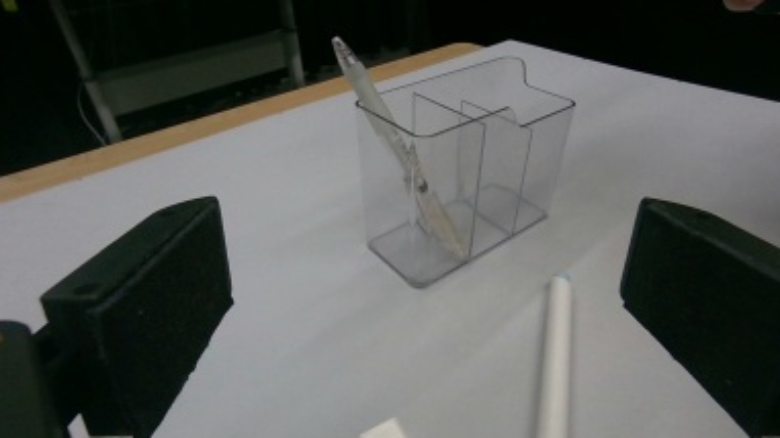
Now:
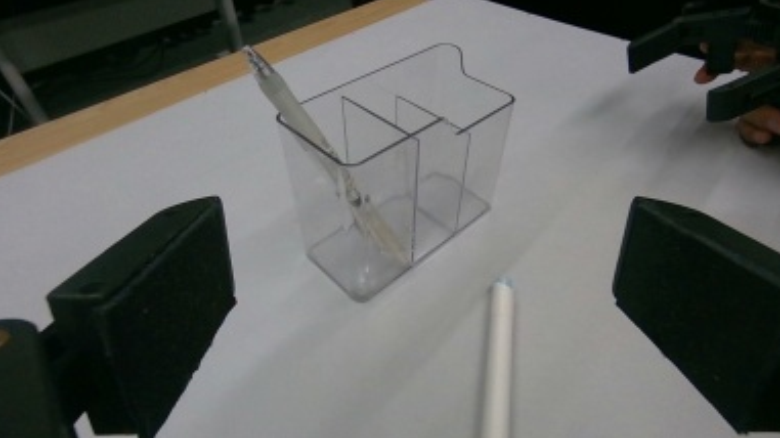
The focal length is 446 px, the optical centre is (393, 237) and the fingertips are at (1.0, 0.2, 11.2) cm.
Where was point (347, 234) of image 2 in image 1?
[409, 229]
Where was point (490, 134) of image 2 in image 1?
[549, 135]
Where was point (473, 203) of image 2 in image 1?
[531, 211]
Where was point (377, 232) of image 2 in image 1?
[438, 219]
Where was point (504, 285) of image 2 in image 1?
[563, 279]
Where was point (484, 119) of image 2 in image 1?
[545, 117]
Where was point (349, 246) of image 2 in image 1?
[409, 239]
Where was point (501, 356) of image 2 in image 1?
[560, 341]
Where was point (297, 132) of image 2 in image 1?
[373, 112]
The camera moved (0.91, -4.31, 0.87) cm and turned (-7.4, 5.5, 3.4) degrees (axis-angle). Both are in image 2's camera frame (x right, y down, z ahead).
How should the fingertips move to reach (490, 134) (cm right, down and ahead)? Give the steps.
Same point in image 1: (549, 135)
Lens distortion: small
With the camera's turn undone = (549, 135) rotated by (7.4, -5.5, -3.4) degrees = (499, 68)
Disparity in y = 68 − 134 = -66 px
Pixels from centre = 68 − 237 = -169 px
Depth = (focal length × move down − pixels from centre × move ahead) / disparity = (446 × (-4.31) − (-169) × 0.87) / (-66) = (-1922.26 − (-147.03)) / (-66) = -1775.23 / (-66) = 26.9 cm
Right of the camera = (x − centre x) × depth / focal length = (490 − 393) × 26.9 / 446 = 5.9 cm
Down from the camera = (y − centre y) × depth / focal length = (134 − 237) × 26.9 / 446 = -6.2 cm
From the fingertips = (right, down, depth) − fingertips = (5.9, -6.2, 26.9) − (1.0, 0.2, 11.2) = (4.9, -6.4, 15.7) cm
Is that point where the fingertips would close? no
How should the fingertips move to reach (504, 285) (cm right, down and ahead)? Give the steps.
Same point in image 1: (563, 279)
Lens distortion: small
With the camera's turn undone = (563, 279) rotated by (7.4, -5.5, -3.4) degrees = (516, 212)
Disparity in y = 212 − 285 = -73 px
Pixels from centre = 212 − 237 = -25 px
Depth = (focal length × move down − pixels from centre × move ahead) / disparity = (446 × (-4.31) − (-25) × 0.87) / (-73) = (-1922.26 − (-21.75)) / (-73) = -1900.51 / (-73) = 26.0 cm
Right of the camera = (x − centre x) × depth / focal length = (504 − 393) × 26.0 / 446 = 6.5 cm
Down from the camera = (y − centre y) × depth / focal length = (285 − 237) × 26.0 / 446 = 2.8 cm
From the fingertips = (right, down, depth) − fingertips = (6.5, 2.8, 26.0) − (1.0, 0.2, 11.2) = (5.5, 2.6, 14.8) cm
Is that point where the fingertips would close? no
